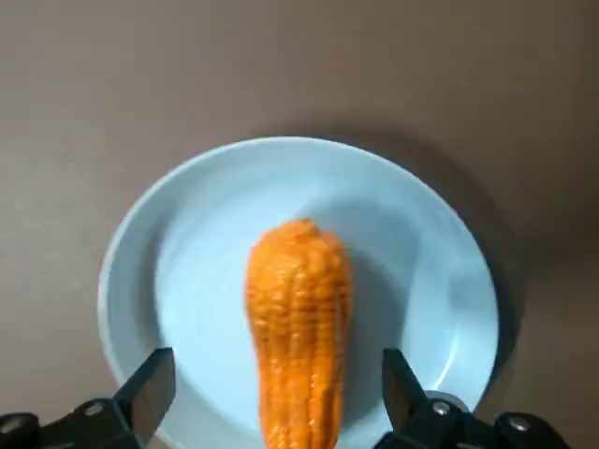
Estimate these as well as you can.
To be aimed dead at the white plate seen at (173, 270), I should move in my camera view up.
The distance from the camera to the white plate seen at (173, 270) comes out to 18 cm.
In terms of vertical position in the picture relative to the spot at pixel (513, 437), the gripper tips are further up.
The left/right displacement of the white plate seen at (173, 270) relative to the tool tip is 6 cm left.
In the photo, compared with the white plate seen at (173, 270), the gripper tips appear lower.
